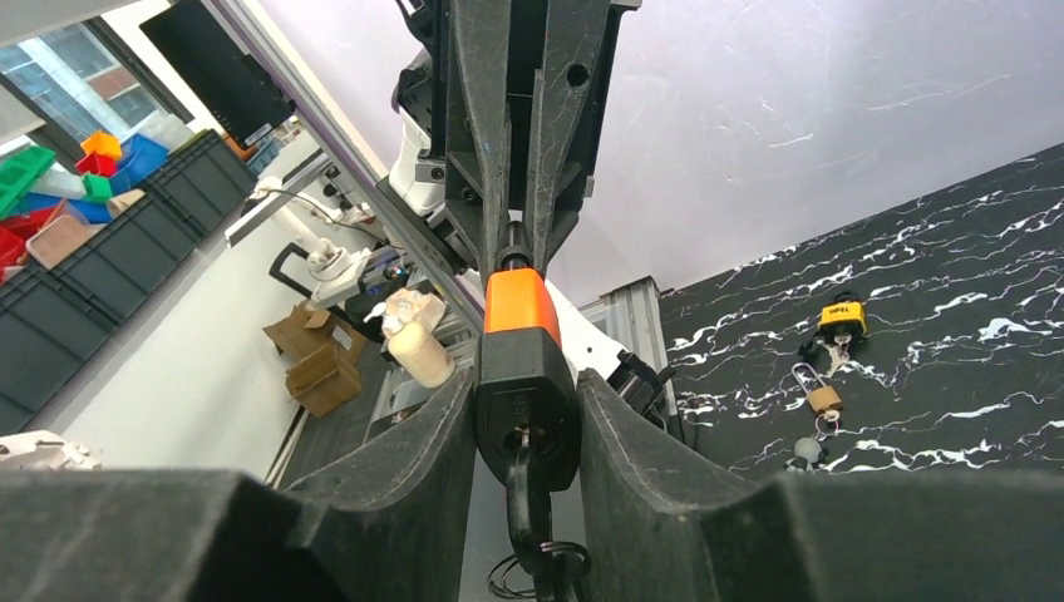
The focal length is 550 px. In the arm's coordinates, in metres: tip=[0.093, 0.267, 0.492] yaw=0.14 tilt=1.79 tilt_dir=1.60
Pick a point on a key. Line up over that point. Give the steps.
Key: at (528, 491)
Going straight down, the gripper lands: below the image
Offset right in the image ~ 0.010 m
Offset up in the image ~ -0.045 m, after correcting for the viewing angle (in raw pixels, the point is above the landing spot)
Image right, in the arm's axes = (cos(yaw), sin(yaw)) = (cos(0.14), sin(0.14)) = (0.990, 0.140)
Image up, in the arm's axes = (-sin(yaw), cos(yaw)) = (-0.140, 0.990)
Move = offset right * image right + offset up * image up = 0.010 * (0.990, 0.140) + (-0.045) * (-0.140, 0.990) = (0.016, -0.043) m
Goal = tip + move = (0.093, 0.267) + (0.016, -0.043) = (0.109, 0.224) m
Length of the move = sqrt(0.016**2 + (-0.043)**2) = 0.046 m
Already lined up (within 0.02 m)? 0.046 >= 0.02, so no
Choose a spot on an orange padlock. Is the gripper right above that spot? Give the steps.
Orange padlock: at (518, 307)
Going straight down, the gripper lands: below the image
Offset right in the image ~ 0.014 m
Offset up in the image ~ -0.002 m
Image right, in the arm's axes = (cos(yaw), sin(yaw)) = (cos(0.14), sin(0.14)) = (0.990, 0.140)
Image up, in the arm's axes = (-sin(yaw), cos(yaw)) = (-0.140, 0.990)
Move = offset right * image right + offset up * image up = 0.014 * (0.990, 0.140) + (-0.002) * (-0.140, 0.990) = (0.014, 0.000) m
Goal = tip + move = (0.093, 0.267) + (0.014, 0.000) = (0.107, 0.267) m
Length of the move = sqrt(0.014**2 + 0.000**2) = 0.014 m
Lined up (within 0.02 m)? 0.014 < 0.02, so yes
